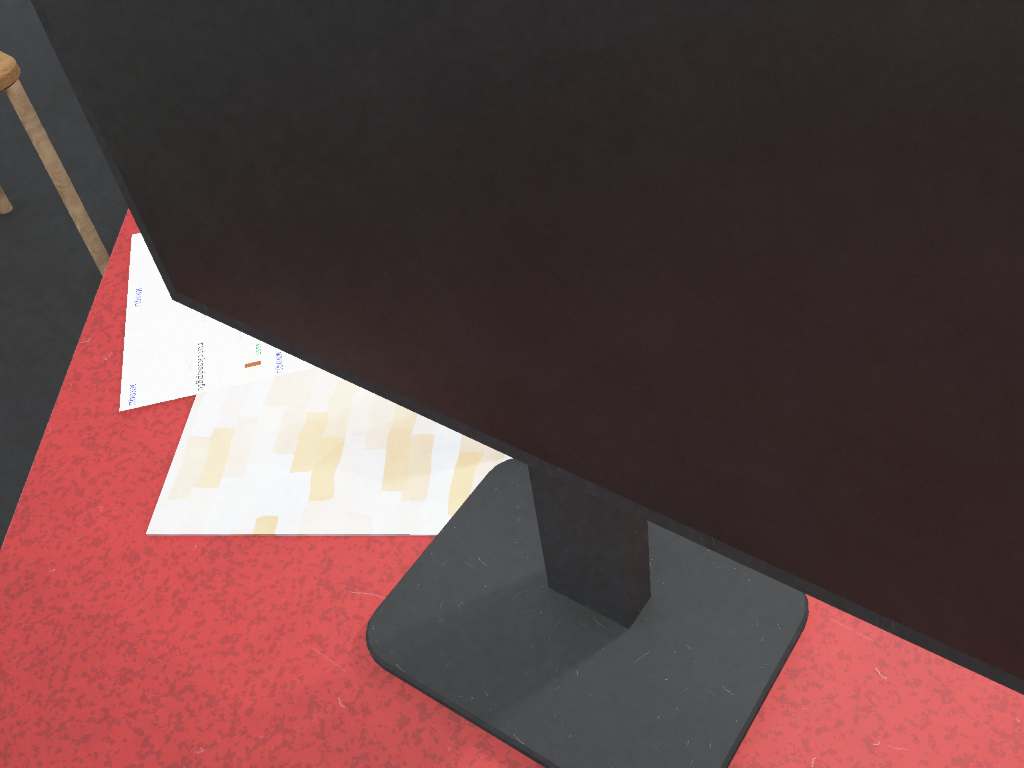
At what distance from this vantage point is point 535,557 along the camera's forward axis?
2.184 ft

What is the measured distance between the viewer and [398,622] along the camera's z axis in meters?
0.646

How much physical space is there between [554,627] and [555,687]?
0.037 meters

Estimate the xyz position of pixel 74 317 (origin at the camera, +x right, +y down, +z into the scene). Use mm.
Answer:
(-822, -125, 2058)

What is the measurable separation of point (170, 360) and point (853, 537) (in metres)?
0.571

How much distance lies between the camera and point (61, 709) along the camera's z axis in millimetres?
647

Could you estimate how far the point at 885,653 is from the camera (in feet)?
2.003

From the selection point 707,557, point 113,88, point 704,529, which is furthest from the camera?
point 707,557

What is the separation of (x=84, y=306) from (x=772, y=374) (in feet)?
6.286

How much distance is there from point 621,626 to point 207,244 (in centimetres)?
31.3

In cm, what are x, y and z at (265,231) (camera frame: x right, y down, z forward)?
(-12.1, -7.5, 53.6)

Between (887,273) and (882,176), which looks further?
(887,273)

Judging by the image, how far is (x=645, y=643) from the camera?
24.35 inches

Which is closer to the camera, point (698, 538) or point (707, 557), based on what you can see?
point (698, 538)

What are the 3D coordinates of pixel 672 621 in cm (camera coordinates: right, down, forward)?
(9.2, 13.6, 62.6)

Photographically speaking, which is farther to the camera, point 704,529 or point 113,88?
point 113,88

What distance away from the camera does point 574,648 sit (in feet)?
2.039

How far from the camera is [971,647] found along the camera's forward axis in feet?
1.423

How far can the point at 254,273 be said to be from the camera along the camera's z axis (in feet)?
1.879

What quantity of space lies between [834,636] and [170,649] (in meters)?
0.393

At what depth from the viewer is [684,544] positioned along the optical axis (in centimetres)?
66.0

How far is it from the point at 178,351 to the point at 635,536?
1.409ft

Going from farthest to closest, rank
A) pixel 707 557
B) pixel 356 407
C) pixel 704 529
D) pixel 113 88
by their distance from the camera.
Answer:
pixel 356 407
pixel 707 557
pixel 113 88
pixel 704 529
